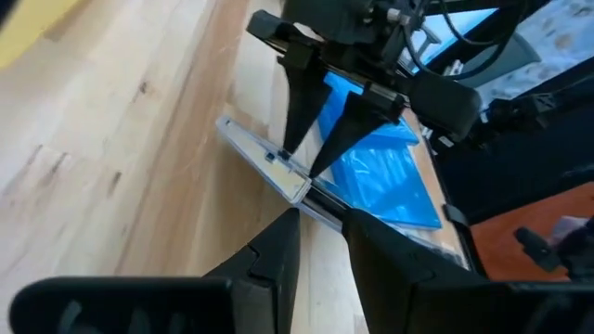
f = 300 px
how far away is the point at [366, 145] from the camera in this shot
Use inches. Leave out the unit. 14.4
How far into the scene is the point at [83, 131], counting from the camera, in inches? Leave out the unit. 6.5
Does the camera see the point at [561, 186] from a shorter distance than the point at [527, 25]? yep
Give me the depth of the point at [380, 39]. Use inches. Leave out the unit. 7.4
